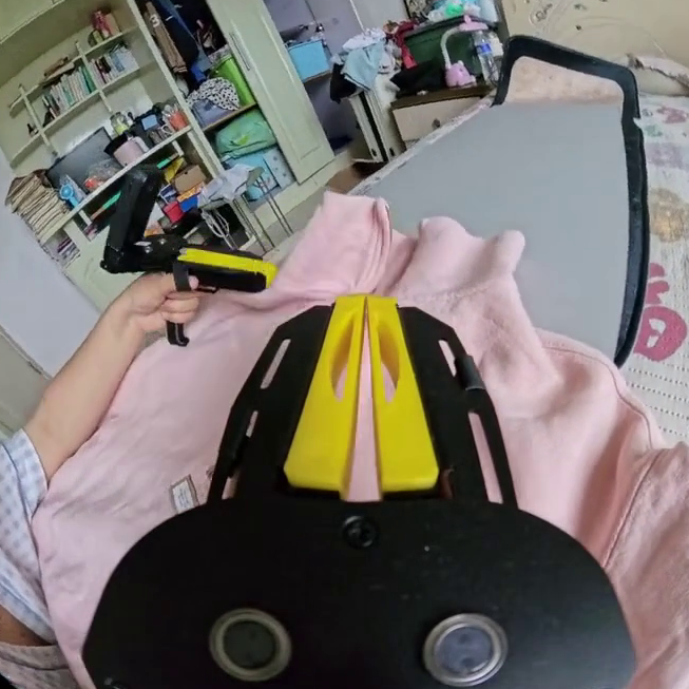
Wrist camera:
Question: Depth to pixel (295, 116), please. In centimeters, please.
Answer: Pixel (295, 116) sits about 169cm away.

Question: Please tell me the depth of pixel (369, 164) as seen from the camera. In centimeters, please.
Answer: That's 160cm.

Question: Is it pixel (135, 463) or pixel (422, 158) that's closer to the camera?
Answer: Pixel (135, 463) is closer to the camera.

